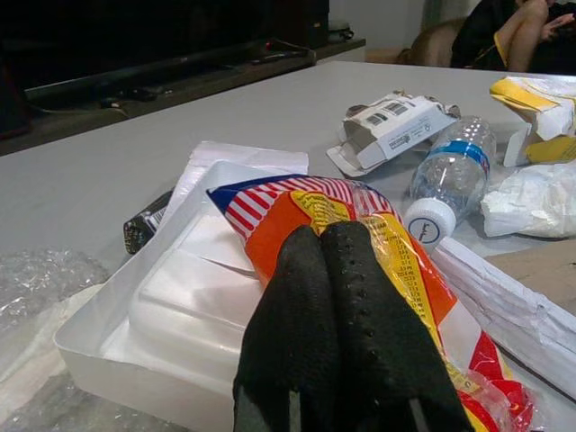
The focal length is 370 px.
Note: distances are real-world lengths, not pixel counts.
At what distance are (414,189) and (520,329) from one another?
0.131m

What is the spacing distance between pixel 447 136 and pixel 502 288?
15.4 centimetres

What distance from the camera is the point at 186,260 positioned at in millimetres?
157

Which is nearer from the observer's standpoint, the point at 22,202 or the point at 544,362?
the point at 544,362

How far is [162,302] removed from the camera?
13.9cm

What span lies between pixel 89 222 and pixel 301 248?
279mm

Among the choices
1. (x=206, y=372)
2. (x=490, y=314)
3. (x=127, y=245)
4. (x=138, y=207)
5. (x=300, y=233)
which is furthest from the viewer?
(x=138, y=207)

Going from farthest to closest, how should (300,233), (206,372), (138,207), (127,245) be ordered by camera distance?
(138,207) → (127,245) → (206,372) → (300,233)

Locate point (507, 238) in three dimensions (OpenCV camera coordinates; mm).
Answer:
(142, 17, 239)

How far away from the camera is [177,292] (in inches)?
5.64

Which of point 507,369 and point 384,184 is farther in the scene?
point 384,184

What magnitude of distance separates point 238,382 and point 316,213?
73 mm

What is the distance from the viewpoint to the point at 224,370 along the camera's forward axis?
0.122 metres

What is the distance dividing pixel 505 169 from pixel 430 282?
231 millimetres

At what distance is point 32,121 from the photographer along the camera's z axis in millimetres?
952

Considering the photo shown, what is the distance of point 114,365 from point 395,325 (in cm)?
10.5

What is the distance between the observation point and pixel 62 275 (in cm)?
17.2

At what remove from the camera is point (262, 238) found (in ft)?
0.430

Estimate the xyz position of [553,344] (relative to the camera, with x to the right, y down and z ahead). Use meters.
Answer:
(0.108, 0.054, 0.149)

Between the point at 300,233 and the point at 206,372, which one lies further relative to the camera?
the point at 206,372

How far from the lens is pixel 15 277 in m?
0.164

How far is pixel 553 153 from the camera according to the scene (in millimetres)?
326

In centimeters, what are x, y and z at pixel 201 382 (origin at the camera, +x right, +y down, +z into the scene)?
(-3.0, 5.6, 12.1)
